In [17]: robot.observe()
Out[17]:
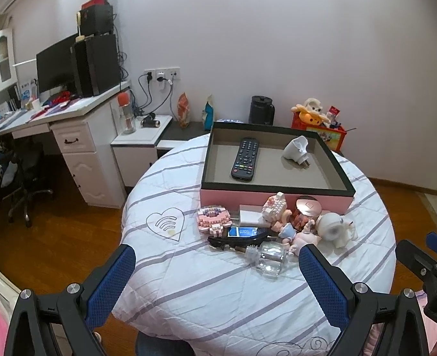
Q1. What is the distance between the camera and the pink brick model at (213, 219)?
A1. 0.288 m.

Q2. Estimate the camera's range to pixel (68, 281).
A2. 0.777 m.

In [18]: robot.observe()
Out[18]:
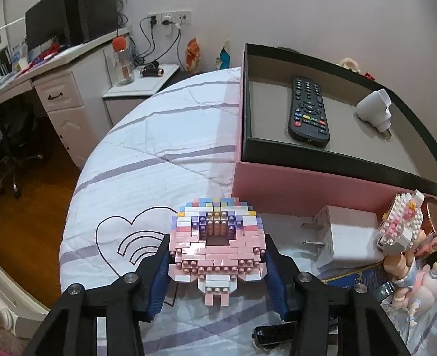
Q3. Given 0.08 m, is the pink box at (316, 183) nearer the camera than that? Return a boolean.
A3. False

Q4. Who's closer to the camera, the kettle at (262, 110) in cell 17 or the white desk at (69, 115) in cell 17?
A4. The white desk.

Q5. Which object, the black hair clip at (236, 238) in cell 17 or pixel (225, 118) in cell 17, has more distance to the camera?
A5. Pixel (225, 118) in cell 17.

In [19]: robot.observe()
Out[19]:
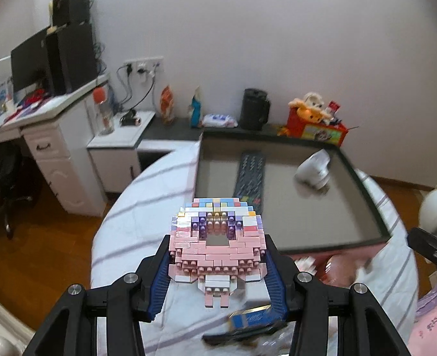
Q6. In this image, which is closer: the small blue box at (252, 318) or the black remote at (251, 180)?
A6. The small blue box.

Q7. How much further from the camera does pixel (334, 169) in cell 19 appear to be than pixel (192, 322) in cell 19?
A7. 0.201 m.

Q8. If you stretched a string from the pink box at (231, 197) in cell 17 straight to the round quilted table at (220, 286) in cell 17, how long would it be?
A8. 0.140 m.

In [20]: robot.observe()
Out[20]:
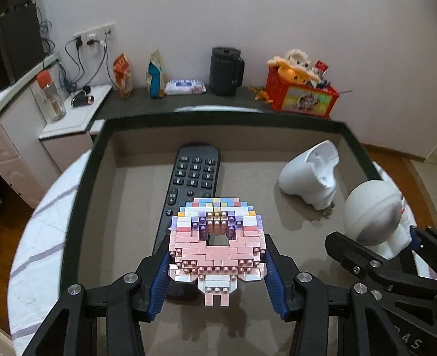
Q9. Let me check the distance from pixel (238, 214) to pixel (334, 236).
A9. 0.071 m.

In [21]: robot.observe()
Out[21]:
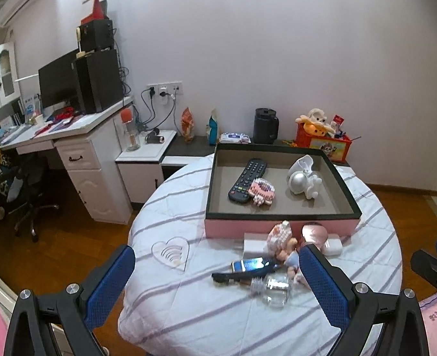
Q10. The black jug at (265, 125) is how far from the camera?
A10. 1.133 m.

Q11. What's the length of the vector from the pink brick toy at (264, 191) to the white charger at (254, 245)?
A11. 0.119 m.

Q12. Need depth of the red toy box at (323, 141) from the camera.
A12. 1.049 m.

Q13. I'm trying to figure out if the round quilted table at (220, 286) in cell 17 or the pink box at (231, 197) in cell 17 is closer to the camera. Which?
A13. The round quilted table.

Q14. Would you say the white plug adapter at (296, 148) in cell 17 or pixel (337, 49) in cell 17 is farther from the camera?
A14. Pixel (337, 49) in cell 17.

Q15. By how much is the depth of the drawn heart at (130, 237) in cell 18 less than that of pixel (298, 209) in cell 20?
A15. 0.077 m.

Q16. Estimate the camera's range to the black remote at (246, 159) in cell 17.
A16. 0.423 m.

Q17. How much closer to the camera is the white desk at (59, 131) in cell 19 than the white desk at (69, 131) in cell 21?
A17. 0.145 m.

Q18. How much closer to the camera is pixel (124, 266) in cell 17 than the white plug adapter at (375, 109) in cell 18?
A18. 0.110 m.

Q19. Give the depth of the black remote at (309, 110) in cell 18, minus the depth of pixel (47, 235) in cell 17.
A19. -0.792 m.

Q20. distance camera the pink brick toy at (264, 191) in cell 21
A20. 0.375 m.

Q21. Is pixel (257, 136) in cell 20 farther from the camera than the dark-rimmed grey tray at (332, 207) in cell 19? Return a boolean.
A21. False

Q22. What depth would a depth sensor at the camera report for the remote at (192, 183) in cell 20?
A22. 0.176 m.

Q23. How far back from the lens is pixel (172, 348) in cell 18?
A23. 0.074 m.

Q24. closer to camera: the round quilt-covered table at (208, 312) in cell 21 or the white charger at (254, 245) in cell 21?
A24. The round quilt-covered table.

